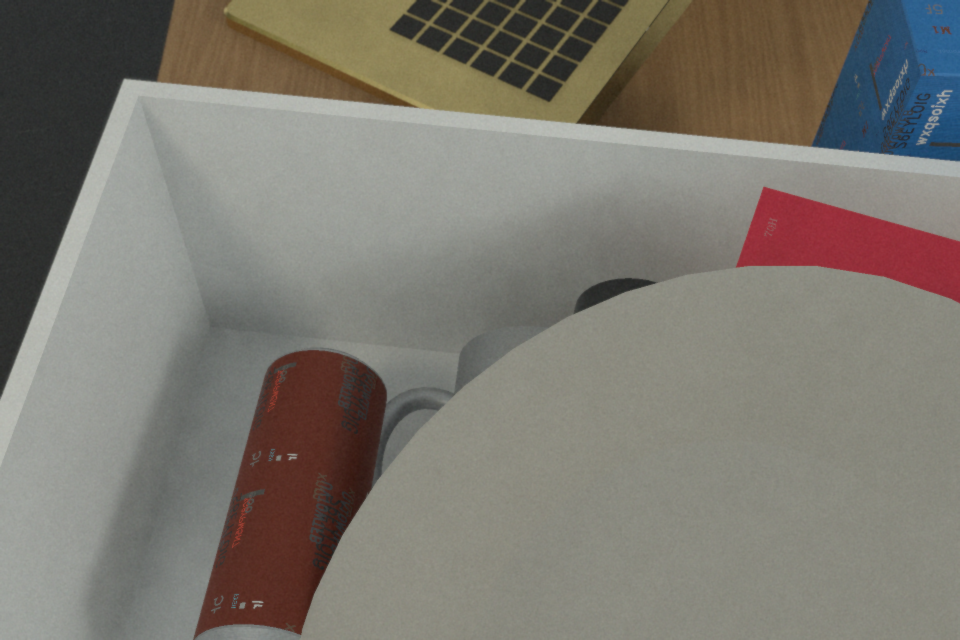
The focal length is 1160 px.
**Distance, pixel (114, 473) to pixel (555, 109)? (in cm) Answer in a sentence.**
The segment joining pixel (114, 473) and pixel (555, 109) has a length of 33.2 centimetres.

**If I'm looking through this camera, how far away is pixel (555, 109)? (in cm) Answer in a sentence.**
From the viewpoint of this photo, pixel (555, 109) is 66.9 centimetres away.

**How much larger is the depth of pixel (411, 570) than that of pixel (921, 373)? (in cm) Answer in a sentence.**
Measured from the camera, pixel (411, 570) sits behind pixel (921, 373) by 6.0 centimetres.

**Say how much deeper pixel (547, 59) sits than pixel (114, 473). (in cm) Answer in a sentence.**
The depth gap between pixel (114, 473) and the farther pixel (547, 59) is 22.0 centimetres.

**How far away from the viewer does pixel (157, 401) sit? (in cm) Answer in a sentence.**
The camera depth at pixel (157, 401) is 51.8 centimetres.

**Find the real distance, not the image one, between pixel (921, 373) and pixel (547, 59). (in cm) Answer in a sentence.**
The segment joining pixel (921, 373) and pixel (547, 59) has a length of 39.9 centimetres.

